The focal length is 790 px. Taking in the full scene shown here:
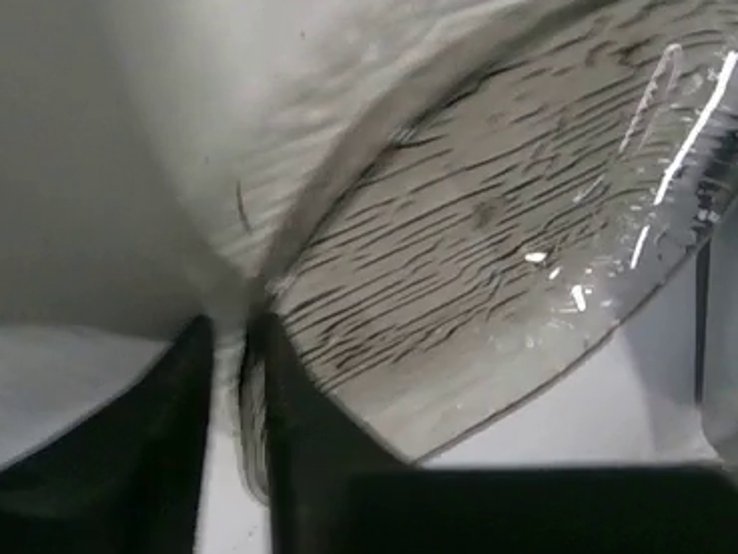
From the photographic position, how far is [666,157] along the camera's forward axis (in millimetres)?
198

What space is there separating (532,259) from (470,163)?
50 mm

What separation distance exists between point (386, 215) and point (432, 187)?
11mm

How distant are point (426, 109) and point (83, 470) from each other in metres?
0.086

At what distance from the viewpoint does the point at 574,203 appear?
0.625 ft

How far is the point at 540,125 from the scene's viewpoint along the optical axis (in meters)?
0.160

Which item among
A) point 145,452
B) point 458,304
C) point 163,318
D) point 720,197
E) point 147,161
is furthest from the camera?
point 720,197

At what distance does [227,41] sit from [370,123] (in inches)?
1.40

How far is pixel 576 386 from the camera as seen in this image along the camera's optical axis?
319 mm

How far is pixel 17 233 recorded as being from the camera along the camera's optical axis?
0.333 ft

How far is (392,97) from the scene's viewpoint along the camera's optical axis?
0.129 meters

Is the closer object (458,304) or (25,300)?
(25,300)

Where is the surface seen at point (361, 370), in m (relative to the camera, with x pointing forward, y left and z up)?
(0.188, 0.002, -0.022)

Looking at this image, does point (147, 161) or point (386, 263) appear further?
point (386, 263)

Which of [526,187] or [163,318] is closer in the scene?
[163,318]

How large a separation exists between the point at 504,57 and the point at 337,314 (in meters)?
0.061

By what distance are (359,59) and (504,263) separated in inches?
3.33

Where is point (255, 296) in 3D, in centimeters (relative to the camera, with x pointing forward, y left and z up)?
(14.6, 2.1, -0.3)

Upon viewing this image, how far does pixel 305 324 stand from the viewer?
162mm

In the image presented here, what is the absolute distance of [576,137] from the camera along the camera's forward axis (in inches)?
6.75

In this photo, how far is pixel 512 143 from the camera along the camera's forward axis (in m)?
0.158

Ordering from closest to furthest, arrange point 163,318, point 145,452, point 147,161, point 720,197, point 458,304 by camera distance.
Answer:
point 145,452
point 147,161
point 163,318
point 458,304
point 720,197

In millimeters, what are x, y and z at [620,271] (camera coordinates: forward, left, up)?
(223, -67, 2)
